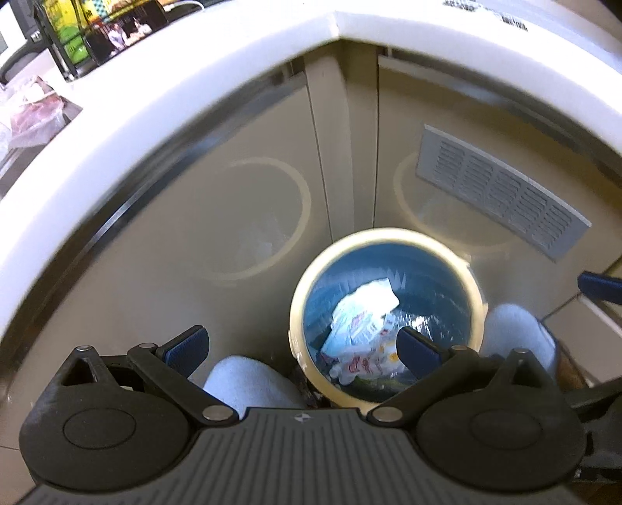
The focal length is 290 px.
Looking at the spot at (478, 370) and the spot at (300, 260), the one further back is the spot at (300, 260).
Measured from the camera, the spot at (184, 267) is 27.3 cm away.
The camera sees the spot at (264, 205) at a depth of 33.2 cm.
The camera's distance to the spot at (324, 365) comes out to 45.7 cm.
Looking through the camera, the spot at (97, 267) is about 18.1 cm away.
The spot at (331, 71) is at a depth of 29.6 cm.
